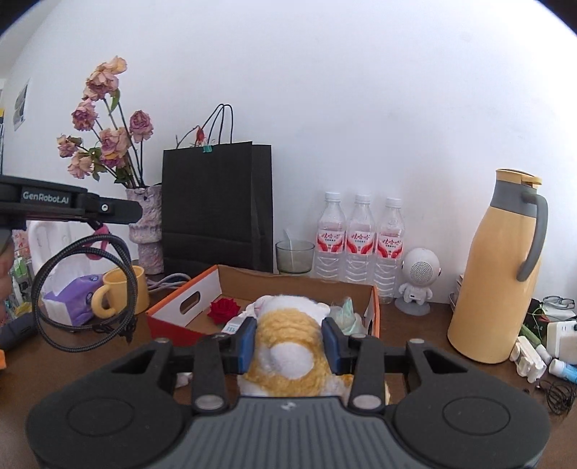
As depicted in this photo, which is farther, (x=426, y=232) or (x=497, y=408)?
(x=426, y=232)

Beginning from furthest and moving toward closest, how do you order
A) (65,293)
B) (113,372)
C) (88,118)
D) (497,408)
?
(88,118)
(65,293)
(113,372)
(497,408)

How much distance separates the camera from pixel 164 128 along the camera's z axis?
2.085 feet

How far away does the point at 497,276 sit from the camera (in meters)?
0.314

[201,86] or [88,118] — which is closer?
[88,118]

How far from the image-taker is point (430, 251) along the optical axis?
499 mm

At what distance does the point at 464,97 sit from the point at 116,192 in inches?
40.22

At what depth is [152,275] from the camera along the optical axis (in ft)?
2.177

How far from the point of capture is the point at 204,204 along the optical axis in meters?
0.543

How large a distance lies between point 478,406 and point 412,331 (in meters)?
0.455

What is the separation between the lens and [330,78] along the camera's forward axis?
1.590 ft

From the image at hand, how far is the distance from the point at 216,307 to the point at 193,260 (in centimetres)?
17.5

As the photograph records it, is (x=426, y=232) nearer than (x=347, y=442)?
No

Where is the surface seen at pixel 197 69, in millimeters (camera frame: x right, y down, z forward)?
(-247, -511, 557)

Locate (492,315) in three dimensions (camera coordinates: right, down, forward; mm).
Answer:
(316, 86, 325)

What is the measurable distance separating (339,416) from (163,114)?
2.675ft

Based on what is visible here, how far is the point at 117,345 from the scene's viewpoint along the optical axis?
0.374 meters

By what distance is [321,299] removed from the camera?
50.9 cm

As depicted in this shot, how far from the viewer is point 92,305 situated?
40.1 cm

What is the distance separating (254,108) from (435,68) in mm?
429

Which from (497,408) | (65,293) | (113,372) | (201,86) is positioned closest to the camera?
(497,408)

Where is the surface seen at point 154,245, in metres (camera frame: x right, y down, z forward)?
(-0.353, -0.038, 0.642)

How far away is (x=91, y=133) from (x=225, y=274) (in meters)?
0.731
